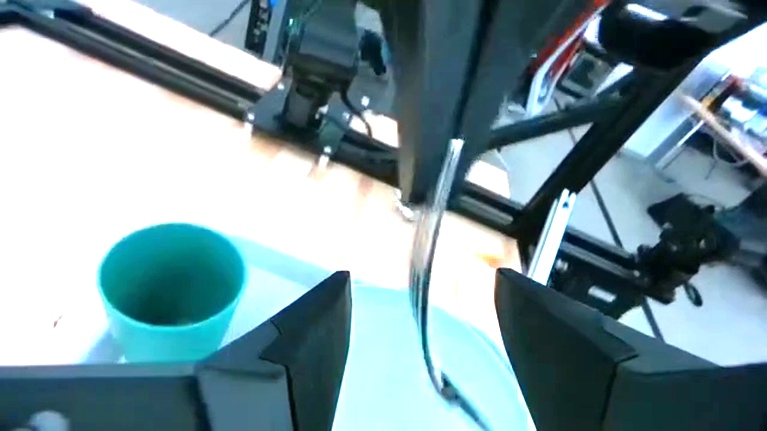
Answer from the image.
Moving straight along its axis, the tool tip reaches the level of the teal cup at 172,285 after 14.8 cm.
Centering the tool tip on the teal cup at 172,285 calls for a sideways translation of 16.6 cm left.
